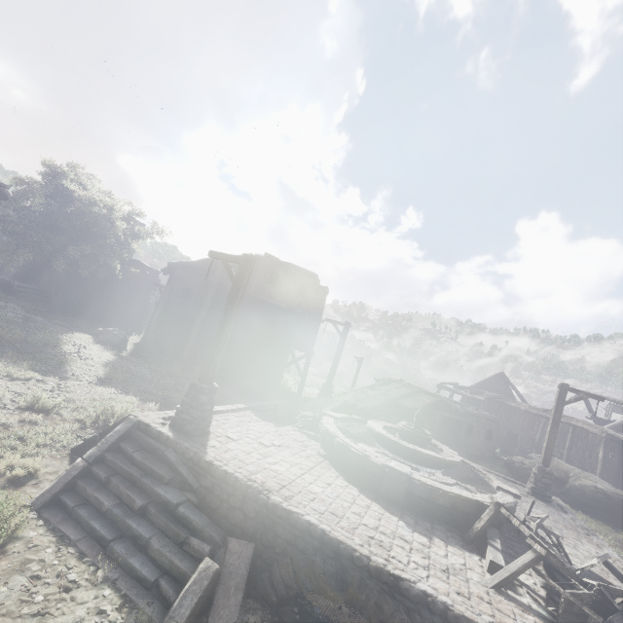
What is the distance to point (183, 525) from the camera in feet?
18.9

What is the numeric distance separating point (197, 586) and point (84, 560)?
205 cm

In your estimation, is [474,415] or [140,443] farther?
[474,415]

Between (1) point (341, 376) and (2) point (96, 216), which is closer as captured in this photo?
(2) point (96, 216)

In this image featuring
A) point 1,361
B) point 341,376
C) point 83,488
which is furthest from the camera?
point 341,376

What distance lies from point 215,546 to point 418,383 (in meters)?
73.9

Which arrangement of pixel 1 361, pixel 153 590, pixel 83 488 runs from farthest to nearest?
pixel 1 361 > pixel 83 488 > pixel 153 590

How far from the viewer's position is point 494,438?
85.1 feet

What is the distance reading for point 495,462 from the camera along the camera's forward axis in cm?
2562

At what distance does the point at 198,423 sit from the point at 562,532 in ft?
37.1

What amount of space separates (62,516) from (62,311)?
88.9 feet

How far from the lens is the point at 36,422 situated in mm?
8914

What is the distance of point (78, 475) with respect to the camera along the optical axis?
21.1ft

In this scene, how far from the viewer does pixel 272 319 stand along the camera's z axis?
76.3ft

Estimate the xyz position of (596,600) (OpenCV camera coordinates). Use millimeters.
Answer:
(5263, 5335, 5758)

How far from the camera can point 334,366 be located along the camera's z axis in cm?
1712

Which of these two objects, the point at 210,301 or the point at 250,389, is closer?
the point at 250,389

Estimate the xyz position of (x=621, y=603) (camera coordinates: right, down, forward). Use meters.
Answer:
(5.82, 5.48, 5.85)

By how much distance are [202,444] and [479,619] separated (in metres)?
5.95

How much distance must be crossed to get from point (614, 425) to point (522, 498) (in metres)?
22.8

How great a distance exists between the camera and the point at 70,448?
8.23 metres

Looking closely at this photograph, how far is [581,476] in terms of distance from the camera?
19.6m

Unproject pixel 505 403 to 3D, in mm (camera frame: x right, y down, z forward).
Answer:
(21002, 9948, 33688)
